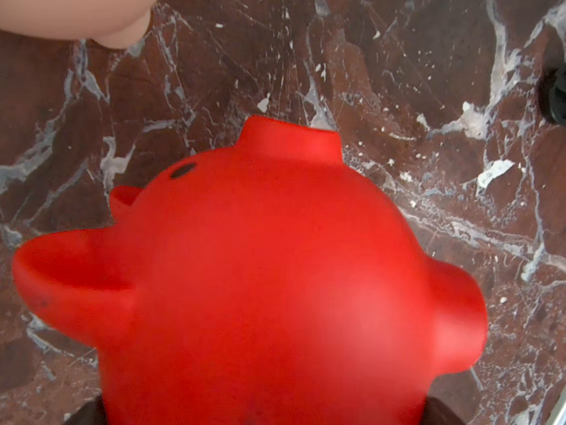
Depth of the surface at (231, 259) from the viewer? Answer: Roughly 68 millimetres from the viewpoint.
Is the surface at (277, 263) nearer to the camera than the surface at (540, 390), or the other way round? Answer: The surface at (277, 263) is closest.
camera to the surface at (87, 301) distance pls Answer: Looks like 66 millimetres.
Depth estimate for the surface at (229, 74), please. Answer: 154 millimetres or so.
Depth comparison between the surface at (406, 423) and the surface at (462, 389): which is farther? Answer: I'd go with the surface at (462, 389).
